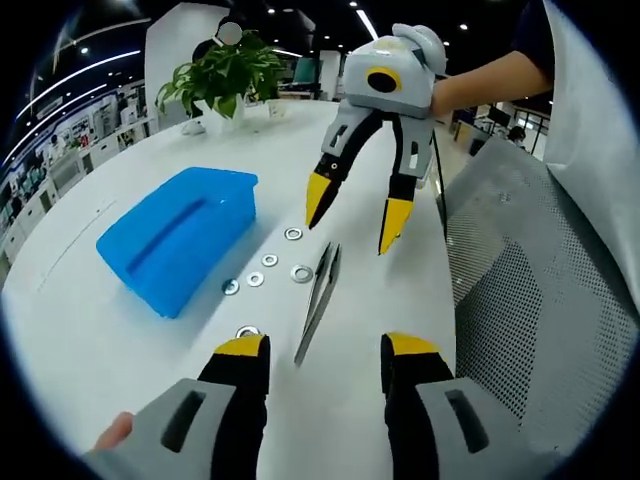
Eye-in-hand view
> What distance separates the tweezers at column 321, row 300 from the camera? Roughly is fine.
17cm or so.
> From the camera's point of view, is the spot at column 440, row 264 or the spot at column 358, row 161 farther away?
The spot at column 358, row 161 is farther.
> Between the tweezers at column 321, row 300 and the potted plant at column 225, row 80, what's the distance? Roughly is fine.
It comes to 59cm.
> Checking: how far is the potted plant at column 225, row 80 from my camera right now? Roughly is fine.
It's 40cm away.
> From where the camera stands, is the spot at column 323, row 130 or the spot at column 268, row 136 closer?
The closer one is the spot at column 268, row 136.
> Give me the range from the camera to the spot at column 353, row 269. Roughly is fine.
I'd say 20cm.
